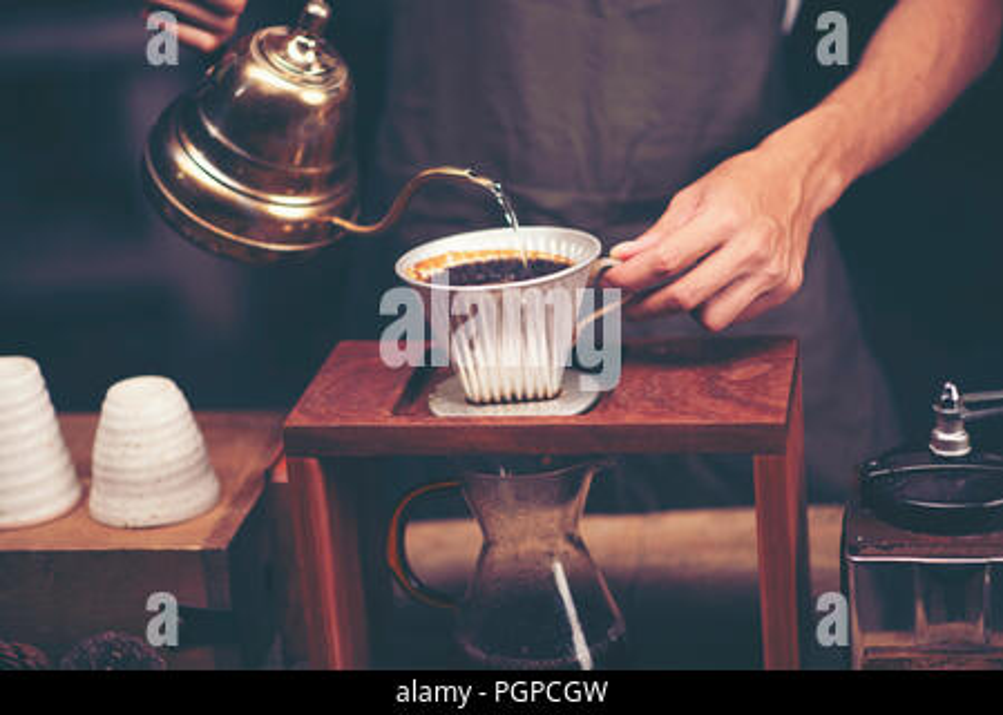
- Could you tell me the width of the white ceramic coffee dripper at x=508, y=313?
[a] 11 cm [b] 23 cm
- a
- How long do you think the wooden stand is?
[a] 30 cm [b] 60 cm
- a
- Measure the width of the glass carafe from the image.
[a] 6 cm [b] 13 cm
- b
